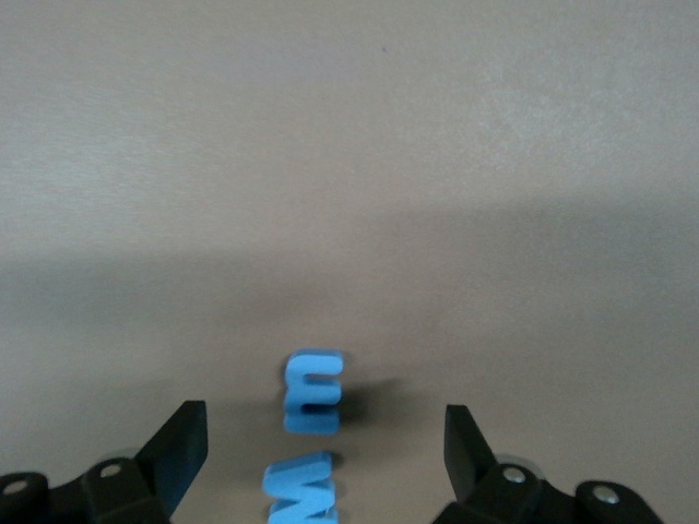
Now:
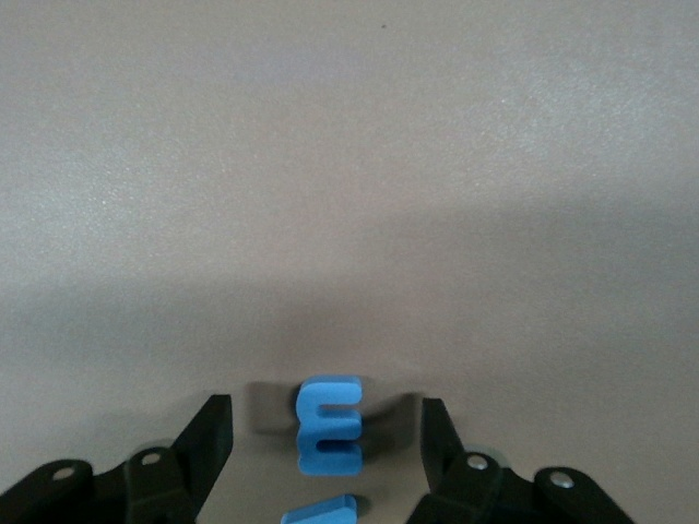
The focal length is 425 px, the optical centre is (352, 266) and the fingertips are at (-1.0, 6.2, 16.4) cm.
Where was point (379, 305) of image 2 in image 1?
[364, 291]
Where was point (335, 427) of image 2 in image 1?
[318, 394]
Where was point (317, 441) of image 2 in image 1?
[301, 405]
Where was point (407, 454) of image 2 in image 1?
[377, 418]
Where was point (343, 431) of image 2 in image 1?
[324, 397]
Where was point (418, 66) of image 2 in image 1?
[411, 86]
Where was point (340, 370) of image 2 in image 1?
[324, 345]
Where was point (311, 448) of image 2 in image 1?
[296, 410]
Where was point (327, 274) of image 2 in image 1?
[318, 262]
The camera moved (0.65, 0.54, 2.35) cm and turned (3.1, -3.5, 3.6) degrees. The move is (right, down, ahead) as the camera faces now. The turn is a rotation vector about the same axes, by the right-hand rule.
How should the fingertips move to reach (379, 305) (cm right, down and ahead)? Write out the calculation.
Match in image 1: (364, 291)
Lens distortion: small, but the shift is too small to rely on once the turn is undone
Depth ≈ 15.6 cm
Right of the camera = (x - centre x) × depth / focal length = (379 - 352) × 15.6 / 425 = 1.0 cm
Down from the camera = (y - centre y) × depth / focal length = (305 - 266) × 15.6 / 425 = 1.4 cm
Offset = (right, down, depth) - fingertips = (1.0, 1.4, 15.6) - (-1.0, 6.2, 16.4) = (2.0, -4.8, -0.8) cm
Between the fingers? no
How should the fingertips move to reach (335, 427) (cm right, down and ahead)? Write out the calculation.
Match in image 1: (318, 394)
Lens distortion: small
Corrected for the turn = (318, 394) rotated by (-3.1, 3.5, -3.6) degrees = (353, 420)
Shift in x = 353 - 335 = 18 px
Pixels from centre = 353 - 352 = 1 px
Depth = (focal length × move right - pixels from centre × move ahead) / shift = (425 × 0.65 - 1 × 2.35) / 18 = (276.25 - 2.35) / 18 = 273.9 / 18 = 15.2 cm
Right of the camera = (x - centre x) × depth / focal length = (335 - 352) × 15.2 / 425 = -0.6 cm
Down from the camera = (y - centre y) × depth / focal length = (427 - 266) × 15.2 / 425 = 5.8 cm
Offset = (right, down, depth) - fingertips = (-0.6, 5.8, 15.2) - (-1.0, 6.2, 16.4) = (0.4, -0.4, -1.2) cm
Between the fingers? yes
